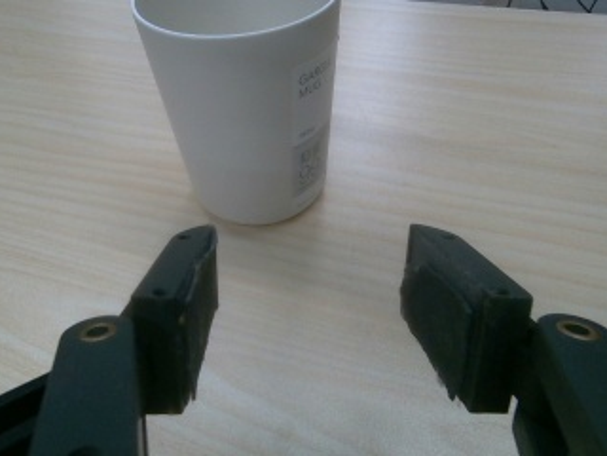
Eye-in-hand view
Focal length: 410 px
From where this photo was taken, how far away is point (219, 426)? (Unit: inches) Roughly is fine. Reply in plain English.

Depth: 6 in.

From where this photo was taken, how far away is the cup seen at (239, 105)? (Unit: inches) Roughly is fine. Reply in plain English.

Depth: 6 in.

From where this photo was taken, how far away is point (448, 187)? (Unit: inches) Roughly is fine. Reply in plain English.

Depth: 9 in.

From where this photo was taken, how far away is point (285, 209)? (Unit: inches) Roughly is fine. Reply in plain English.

Depth: 8 in.

